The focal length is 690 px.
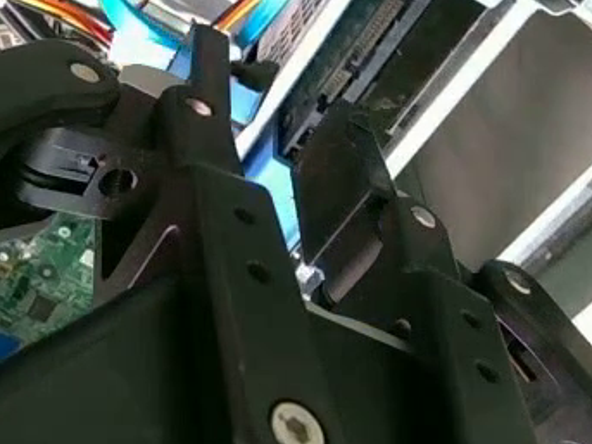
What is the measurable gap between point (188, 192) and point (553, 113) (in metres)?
0.19

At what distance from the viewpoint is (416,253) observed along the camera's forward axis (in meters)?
0.11

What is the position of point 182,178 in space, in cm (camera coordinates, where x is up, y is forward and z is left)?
(0.6, 9.4, 1.6)

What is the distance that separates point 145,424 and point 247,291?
0.061 ft

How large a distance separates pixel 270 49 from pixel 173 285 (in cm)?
15.8

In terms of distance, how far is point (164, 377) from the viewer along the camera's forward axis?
7.2cm

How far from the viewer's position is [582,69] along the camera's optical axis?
0.24m

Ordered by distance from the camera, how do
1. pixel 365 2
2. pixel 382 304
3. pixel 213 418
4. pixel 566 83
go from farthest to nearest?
1. pixel 566 83
2. pixel 365 2
3. pixel 382 304
4. pixel 213 418

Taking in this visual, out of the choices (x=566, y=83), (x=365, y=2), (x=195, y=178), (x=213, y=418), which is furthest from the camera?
(x=566, y=83)

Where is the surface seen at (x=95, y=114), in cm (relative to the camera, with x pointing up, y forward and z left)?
(1.7, 10.3, 3.1)

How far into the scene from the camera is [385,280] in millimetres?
114

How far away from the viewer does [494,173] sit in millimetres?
269

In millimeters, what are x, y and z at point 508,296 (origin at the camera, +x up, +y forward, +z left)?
(-12, 122, -36)

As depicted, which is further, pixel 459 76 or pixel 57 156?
pixel 459 76

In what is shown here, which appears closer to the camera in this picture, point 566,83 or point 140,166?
point 140,166

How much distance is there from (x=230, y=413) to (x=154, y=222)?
0.04 metres

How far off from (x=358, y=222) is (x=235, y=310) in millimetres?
58

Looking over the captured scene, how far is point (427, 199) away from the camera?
1.012 feet

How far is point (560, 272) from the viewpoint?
0.20 meters

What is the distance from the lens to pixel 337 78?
0.610 feet

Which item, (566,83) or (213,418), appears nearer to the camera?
(213,418)

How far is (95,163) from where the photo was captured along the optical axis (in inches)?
4.13
